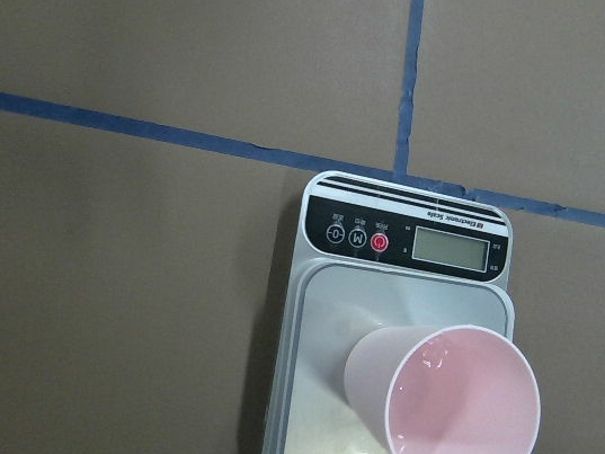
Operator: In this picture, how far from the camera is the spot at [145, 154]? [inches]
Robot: The spot at [145, 154] sits about 12.3in away.
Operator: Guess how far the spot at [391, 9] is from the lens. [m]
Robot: Somewhere near 0.360m.
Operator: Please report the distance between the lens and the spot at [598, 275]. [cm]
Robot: I'd say 39.3cm.
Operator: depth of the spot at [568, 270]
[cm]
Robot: Its depth is about 38.6cm.
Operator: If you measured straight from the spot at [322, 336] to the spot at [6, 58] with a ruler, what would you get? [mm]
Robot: About 240mm apart.
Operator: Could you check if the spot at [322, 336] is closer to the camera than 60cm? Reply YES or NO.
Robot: YES
